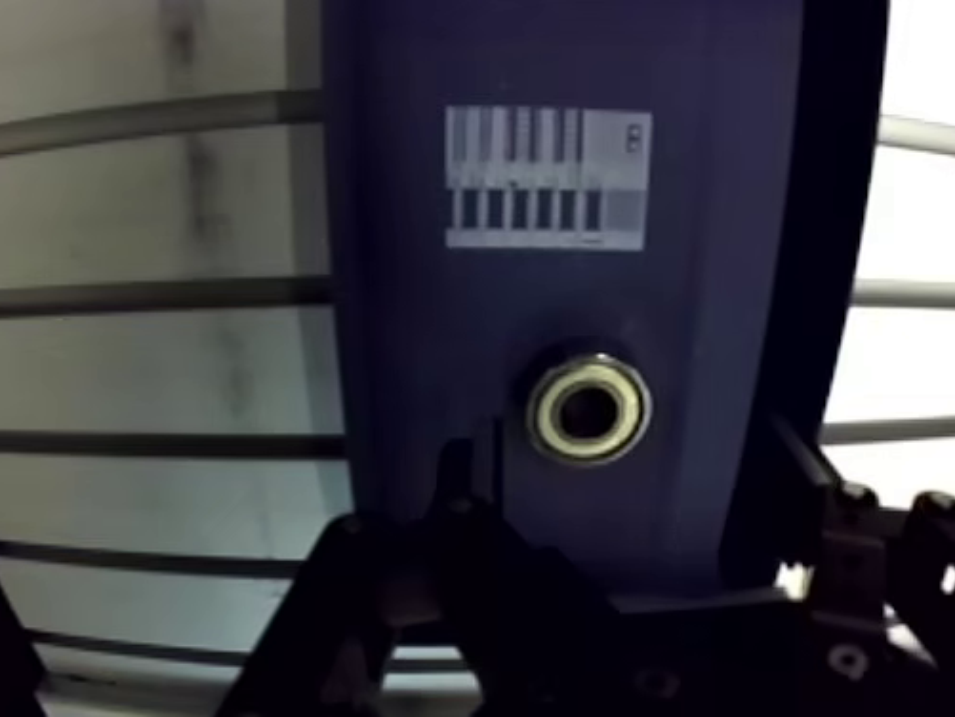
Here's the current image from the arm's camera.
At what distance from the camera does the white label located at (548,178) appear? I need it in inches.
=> 6.9 inches
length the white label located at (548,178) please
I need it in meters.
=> 0.051 meters
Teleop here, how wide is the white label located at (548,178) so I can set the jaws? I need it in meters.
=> 0.036 meters
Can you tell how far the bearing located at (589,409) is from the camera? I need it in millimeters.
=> 202 millimeters
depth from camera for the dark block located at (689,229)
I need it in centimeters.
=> 18.4 centimeters
